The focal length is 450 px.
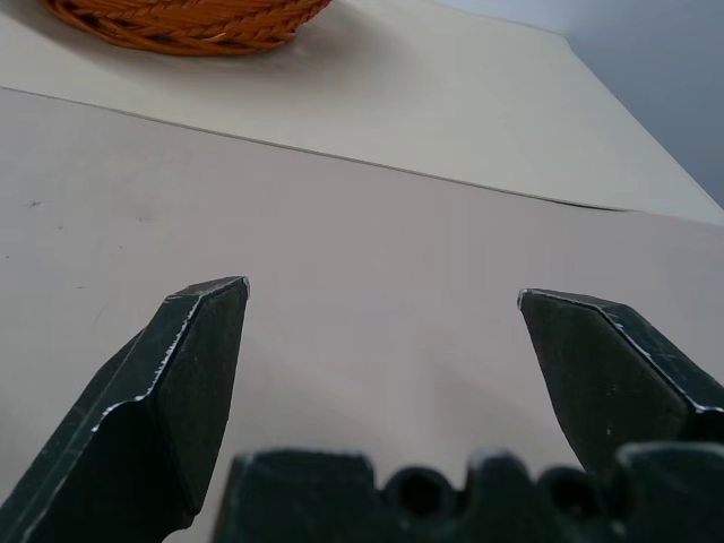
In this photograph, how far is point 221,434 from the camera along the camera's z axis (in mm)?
80

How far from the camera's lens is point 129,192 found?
0.191 metres

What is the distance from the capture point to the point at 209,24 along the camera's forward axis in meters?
0.242

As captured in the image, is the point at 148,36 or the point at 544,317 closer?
the point at 544,317

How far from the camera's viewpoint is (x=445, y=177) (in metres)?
0.264

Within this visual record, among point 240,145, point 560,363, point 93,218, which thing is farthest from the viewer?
point 240,145

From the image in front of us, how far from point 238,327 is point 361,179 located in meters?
0.162

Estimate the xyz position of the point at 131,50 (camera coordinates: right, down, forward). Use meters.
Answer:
(-0.139, -0.136, 0.273)

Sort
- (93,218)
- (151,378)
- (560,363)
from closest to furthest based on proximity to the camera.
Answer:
(151,378)
(560,363)
(93,218)

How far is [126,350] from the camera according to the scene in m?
0.064

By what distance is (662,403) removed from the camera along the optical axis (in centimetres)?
6.1

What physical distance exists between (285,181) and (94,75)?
5.15 inches

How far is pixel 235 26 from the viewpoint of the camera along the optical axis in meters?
0.247

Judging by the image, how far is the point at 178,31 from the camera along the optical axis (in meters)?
0.241

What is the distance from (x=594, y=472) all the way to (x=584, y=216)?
0.738 feet

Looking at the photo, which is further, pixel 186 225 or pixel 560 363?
pixel 186 225

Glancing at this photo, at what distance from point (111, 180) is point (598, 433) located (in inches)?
7.93

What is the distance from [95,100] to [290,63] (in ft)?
0.435

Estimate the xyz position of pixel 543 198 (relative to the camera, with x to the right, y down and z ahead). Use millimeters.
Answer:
(115, -44, 273)

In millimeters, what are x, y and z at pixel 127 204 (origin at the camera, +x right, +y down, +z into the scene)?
(-96, -28, 186)

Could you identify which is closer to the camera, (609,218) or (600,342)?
(600,342)

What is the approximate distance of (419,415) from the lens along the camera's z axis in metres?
0.138
